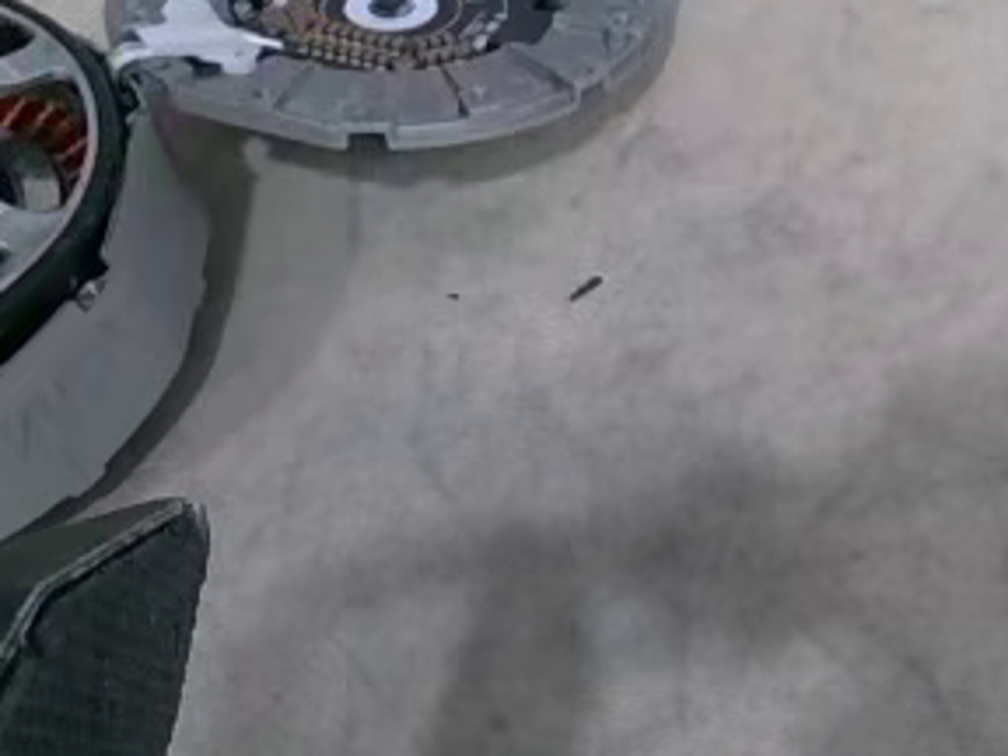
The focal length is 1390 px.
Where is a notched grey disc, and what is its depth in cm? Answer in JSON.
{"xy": [411, 47], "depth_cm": 21.3}
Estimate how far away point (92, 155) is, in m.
0.183
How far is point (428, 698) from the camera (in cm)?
15.6
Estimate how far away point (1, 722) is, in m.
0.068
